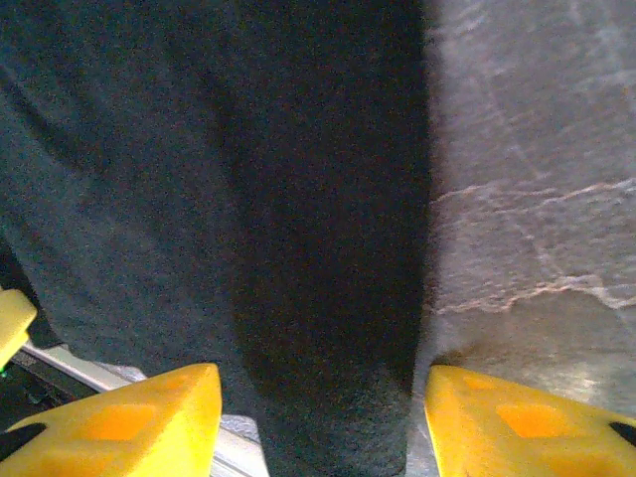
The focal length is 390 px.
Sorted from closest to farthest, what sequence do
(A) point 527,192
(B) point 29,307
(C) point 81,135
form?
1. (A) point 527,192
2. (C) point 81,135
3. (B) point 29,307

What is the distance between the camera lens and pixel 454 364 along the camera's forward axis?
0.278 feet

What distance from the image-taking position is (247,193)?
0.269 ft

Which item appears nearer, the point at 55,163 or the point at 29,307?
the point at 55,163

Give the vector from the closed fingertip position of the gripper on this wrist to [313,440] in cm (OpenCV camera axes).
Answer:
(-0.3, 2.5, 2.1)

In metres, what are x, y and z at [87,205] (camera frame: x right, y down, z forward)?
(-0.065, -0.008, 0.107)

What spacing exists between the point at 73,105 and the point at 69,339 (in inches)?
4.34

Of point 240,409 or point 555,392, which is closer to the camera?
point 555,392

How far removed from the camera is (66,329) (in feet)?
0.509

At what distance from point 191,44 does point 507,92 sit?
5.4cm

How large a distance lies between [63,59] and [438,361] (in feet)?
0.354

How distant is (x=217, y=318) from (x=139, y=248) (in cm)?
2.9

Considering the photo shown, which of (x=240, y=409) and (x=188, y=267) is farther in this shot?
(x=240, y=409)

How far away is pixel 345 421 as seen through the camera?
104mm

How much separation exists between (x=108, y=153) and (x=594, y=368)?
113 millimetres

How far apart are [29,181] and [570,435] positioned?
5.74 inches

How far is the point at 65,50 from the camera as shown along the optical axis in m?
0.084

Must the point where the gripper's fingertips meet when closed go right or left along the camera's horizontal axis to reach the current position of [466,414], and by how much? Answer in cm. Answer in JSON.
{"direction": "right", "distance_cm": 2.5}

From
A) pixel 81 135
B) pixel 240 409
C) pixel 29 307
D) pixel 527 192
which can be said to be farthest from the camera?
pixel 29 307

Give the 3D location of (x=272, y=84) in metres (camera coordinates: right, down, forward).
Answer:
(-0.009, -0.026, 0.067)

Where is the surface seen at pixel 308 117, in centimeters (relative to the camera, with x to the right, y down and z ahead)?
(-0.2, -2.0, 6.7)

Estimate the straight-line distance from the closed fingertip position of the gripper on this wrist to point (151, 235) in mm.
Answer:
59

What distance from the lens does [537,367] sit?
0.244 ft

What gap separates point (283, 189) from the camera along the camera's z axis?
0.078m

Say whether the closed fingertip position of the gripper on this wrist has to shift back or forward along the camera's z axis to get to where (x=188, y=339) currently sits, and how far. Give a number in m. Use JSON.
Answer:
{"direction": "forward", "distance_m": 0.028}

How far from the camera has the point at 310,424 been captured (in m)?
0.111

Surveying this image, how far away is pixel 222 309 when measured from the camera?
0.349ft
